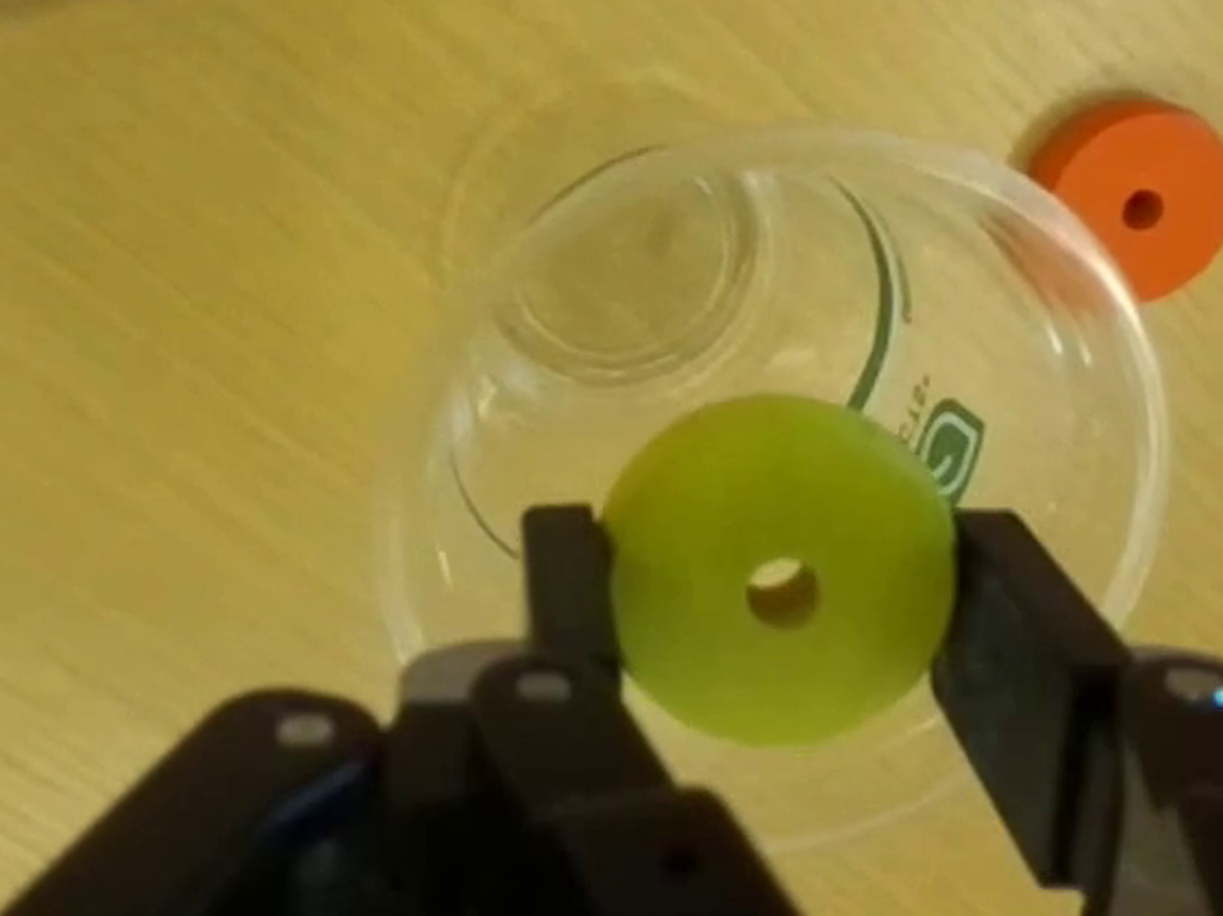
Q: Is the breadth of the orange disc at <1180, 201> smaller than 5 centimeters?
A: Yes
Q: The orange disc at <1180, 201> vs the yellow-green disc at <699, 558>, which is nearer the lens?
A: The yellow-green disc is the nearer one.
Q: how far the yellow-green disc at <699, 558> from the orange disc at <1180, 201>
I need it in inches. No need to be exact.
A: About 7 inches, straight-line.
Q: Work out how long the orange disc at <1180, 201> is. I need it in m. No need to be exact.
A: It comes to about 0.04 meters.
